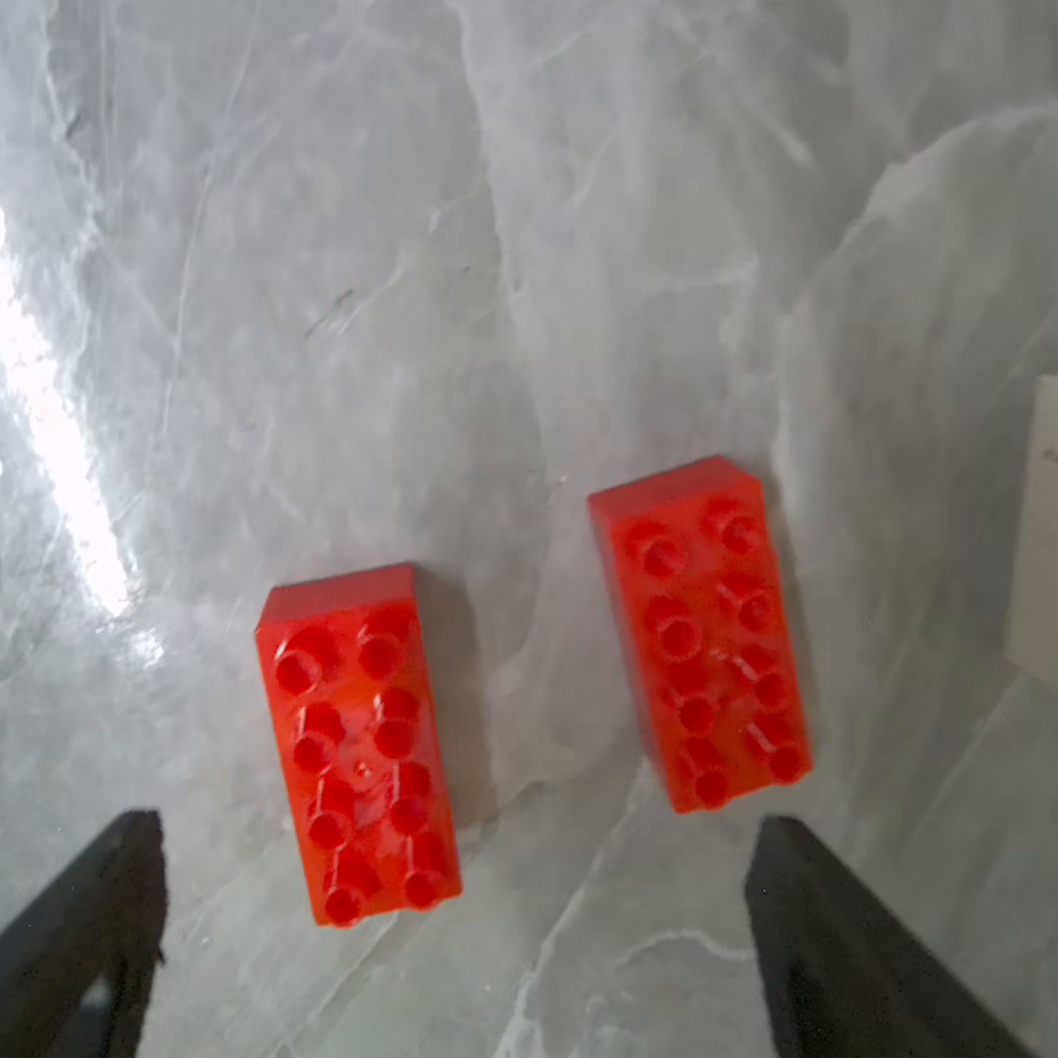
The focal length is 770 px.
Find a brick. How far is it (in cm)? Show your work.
Pixel: (681, 525)
Edges: (626, 654), (784, 616)
Apparent size = √((784 − 626)² + (654 − 616)²) = 163 px
True size ≈ 3.2 cm
Distance from the camera = focal length × true size ÷ apparent size = 770 × 3.2 ÷ 163 = 15.1 cm
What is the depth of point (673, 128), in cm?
15.8
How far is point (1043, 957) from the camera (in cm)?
20.4
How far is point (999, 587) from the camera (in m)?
0.183
